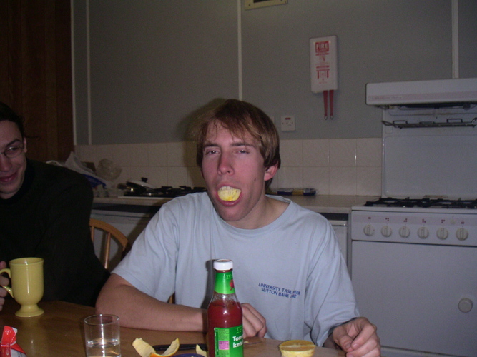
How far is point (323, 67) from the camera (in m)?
2.83
